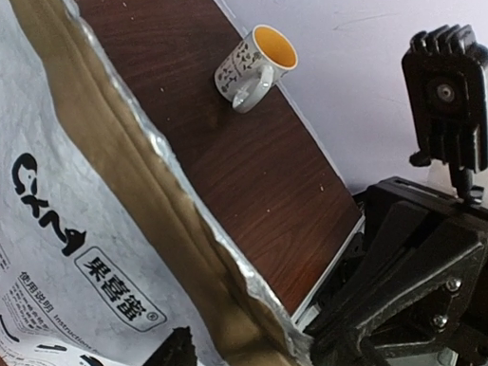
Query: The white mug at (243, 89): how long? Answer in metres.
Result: Around 0.140 metres long.
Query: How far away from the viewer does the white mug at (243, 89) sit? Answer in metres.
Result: Looks like 0.483 metres.
